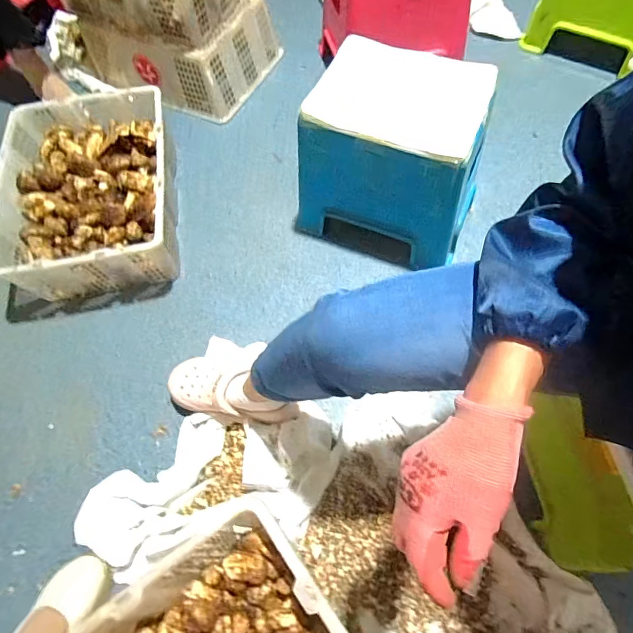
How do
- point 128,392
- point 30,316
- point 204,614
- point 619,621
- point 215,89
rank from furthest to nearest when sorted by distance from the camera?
1. point 215,89
2. point 30,316
3. point 128,392
4. point 619,621
5. point 204,614

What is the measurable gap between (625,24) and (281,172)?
95.8 centimetres

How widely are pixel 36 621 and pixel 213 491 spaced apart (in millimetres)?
296

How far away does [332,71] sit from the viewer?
2.517 ft

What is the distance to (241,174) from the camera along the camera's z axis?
1.058 meters

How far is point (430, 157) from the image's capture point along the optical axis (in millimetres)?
683

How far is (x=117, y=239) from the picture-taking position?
889 millimetres

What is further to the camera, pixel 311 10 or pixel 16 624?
pixel 311 10

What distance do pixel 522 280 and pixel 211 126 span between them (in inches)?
40.85

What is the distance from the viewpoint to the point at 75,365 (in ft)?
2.881

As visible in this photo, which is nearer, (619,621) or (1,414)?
(619,621)

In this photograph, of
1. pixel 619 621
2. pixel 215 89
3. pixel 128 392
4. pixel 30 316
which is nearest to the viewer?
pixel 619 621

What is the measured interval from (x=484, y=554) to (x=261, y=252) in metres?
0.786

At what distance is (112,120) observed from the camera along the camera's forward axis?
0.996m

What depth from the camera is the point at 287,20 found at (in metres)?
1.320

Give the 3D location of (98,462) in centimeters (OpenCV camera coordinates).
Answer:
(-40.2, 27.1, 79.2)

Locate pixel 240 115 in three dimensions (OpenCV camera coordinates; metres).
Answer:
(-0.201, -0.545, 1.131)

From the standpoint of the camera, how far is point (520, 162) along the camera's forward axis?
1009 millimetres

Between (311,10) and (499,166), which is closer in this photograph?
(499,166)

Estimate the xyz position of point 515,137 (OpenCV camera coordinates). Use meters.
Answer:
(0.515, -0.463, 1.042)

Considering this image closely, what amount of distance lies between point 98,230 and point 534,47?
1.254 m

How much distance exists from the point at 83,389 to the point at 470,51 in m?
1.385

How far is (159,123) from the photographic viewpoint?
0.929 metres
